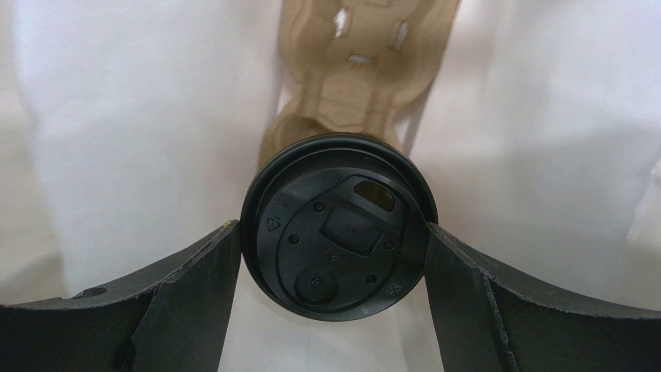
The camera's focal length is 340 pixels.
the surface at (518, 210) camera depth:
22.0 centimeters
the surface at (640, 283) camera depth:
21.7 centimeters
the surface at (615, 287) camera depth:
22.4 centimeters
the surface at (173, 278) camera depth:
8.4 centimeters
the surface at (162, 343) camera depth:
7.8 centimeters
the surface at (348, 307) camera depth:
14.6 centimeters
